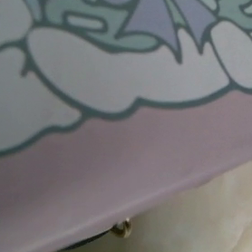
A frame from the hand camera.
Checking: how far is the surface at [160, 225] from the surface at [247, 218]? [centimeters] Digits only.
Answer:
4.2
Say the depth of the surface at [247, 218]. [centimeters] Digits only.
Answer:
14.2
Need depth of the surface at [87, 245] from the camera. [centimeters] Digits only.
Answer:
11.0
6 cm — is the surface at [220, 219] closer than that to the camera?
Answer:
No.
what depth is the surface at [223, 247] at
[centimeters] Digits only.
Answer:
13.4
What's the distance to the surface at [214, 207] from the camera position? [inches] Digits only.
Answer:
5.3
